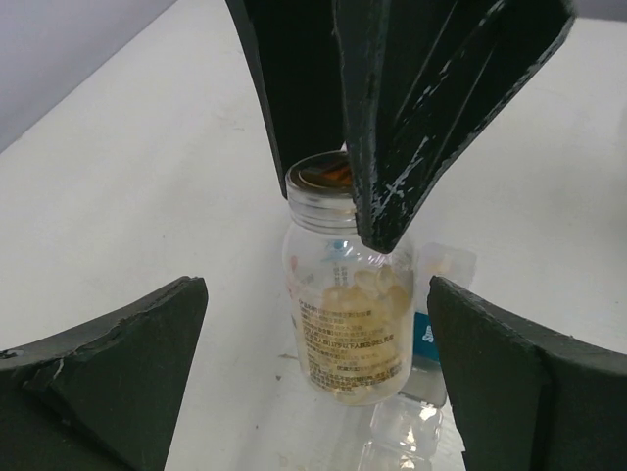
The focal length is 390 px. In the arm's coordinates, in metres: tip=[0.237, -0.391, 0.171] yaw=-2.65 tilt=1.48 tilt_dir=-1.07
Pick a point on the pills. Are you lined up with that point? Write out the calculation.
Pills: pixel (358, 293)
Going straight down, the gripper lands at: (314, 285)
Offset right in the picture ≈ 0.017 m
Offset up in the picture ≈ -0.013 m
Picture right, in the arm's axes = (cos(yaw), sin(yaw)) = (cos(-2.65), sin(-2.65)) = (-0.882, -0.472)
Picture up, in the arm's axes = (-sin(yaw), cos(yaw)) = (0.472, -0.882)
Move = offset right × picture right + offset up × picture up = 0.017 × (-0.882, -0.472) + (-0.013) × (0.472, -0.882) = (-0.021, 0.003) m
Goal = tip + move = (0.237, -0.391) + (-0.021, 0.003) = (0.216, -0.388) m
Length of the move = √((-0.021)² + 0.003²) = 0.021 m
Lined up (within 0.02 m)? 0.021 ≥ 0.02, so no
